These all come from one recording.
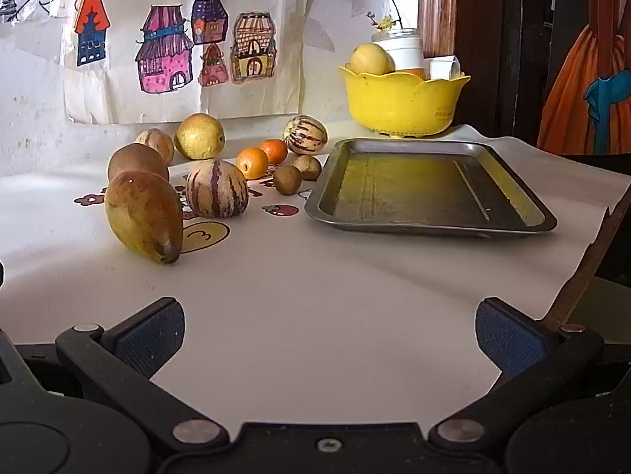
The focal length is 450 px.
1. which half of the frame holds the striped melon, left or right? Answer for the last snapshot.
left
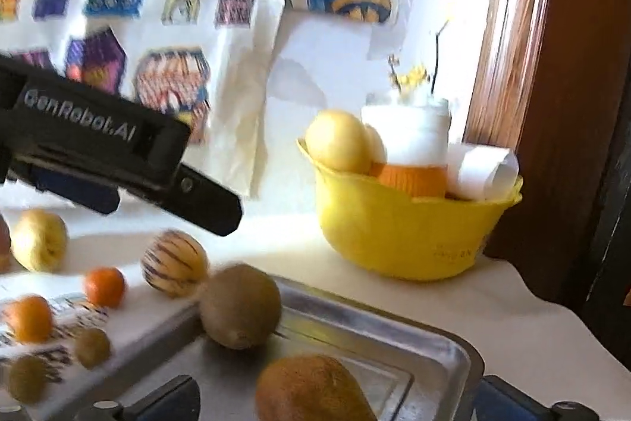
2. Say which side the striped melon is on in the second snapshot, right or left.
left
